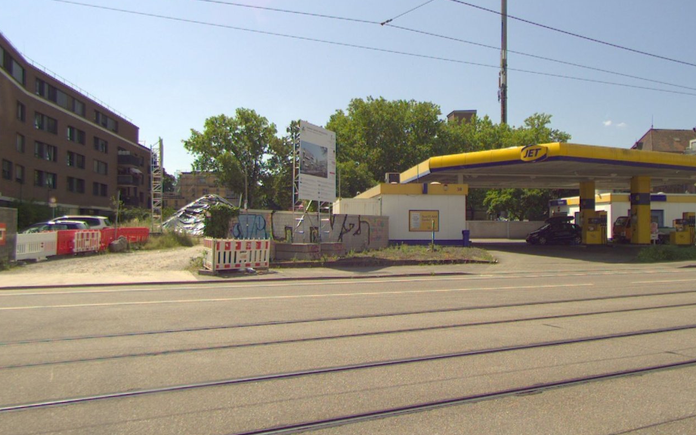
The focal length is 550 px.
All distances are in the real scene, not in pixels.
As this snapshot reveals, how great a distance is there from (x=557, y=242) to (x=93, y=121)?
2417 inches

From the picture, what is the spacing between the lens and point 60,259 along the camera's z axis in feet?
66.5

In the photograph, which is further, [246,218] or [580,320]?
[246,218]

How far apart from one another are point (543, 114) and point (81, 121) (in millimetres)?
61542

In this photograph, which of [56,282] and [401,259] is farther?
[401,259]

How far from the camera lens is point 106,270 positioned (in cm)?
1684

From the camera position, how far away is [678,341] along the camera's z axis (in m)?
7.12

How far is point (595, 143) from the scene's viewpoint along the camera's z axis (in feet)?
95.1

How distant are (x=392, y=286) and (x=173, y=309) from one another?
552 centimetres

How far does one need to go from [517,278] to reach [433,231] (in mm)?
17334

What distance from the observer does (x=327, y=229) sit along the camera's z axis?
2374 centimetres

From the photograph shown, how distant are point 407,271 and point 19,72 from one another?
52.0 metres

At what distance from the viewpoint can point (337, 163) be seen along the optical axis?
59441 millimetres

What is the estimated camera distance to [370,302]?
10425mm

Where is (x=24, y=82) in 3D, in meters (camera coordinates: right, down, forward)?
(-32.38, -12.95, 54.75)

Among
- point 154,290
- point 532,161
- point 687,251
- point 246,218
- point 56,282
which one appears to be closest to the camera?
point 154,290

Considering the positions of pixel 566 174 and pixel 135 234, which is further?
pixel 566 174

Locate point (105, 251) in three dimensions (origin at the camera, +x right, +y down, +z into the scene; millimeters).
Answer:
(-10562, 1437, 23832)

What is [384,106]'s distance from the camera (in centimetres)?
7392

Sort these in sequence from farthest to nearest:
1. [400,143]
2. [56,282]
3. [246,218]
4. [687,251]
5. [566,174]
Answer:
[400,143]
[566,174]
[687,251]
[246,218]
[56,282]

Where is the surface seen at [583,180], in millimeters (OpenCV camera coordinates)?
(18976, -2881, 43790)

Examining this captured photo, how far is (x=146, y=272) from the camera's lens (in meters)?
16.6

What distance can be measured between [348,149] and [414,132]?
10462 mm
